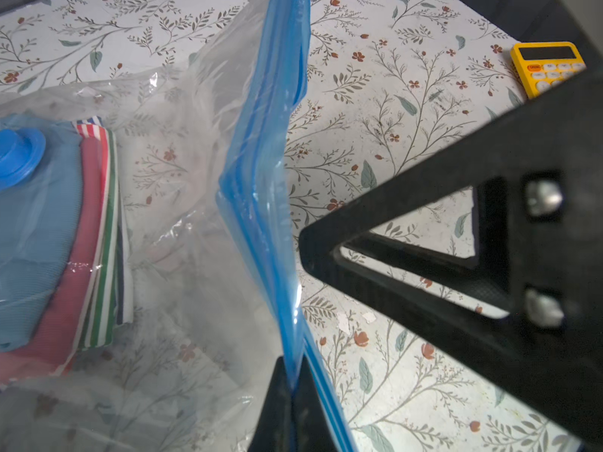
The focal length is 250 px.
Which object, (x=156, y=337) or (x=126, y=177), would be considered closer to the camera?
(x=156, y=337)

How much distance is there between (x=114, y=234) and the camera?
207 mm

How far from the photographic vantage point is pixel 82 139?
0.21 m

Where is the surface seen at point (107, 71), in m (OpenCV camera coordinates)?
(-0.230, -0.172, 0.289)

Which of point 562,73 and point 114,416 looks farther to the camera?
point 562,73

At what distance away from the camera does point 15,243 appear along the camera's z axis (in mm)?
167

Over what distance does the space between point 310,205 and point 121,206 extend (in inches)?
7.02

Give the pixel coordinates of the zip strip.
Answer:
[261,176]

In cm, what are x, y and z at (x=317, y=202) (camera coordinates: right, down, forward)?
(1.5, -2.2, 25.7)

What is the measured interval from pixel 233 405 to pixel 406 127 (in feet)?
1.02

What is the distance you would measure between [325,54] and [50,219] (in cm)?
33.3

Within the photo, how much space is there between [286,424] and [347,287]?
39mm

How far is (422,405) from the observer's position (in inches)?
8.07

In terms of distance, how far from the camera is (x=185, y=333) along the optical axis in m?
0.20

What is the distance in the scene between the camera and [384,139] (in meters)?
0.29

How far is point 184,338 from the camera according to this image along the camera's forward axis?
0.20m

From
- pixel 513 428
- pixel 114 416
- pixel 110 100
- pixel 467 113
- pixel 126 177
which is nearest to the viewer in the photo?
pixel 114 416

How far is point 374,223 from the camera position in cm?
7.5
